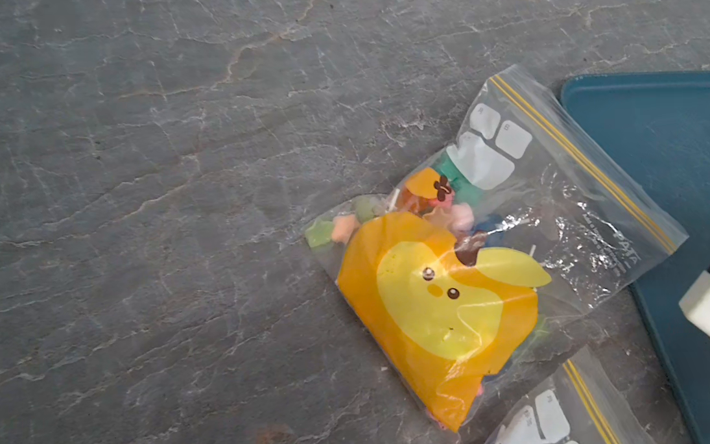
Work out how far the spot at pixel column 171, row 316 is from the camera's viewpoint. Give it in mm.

299

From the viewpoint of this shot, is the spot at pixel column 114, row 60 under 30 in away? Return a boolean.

true

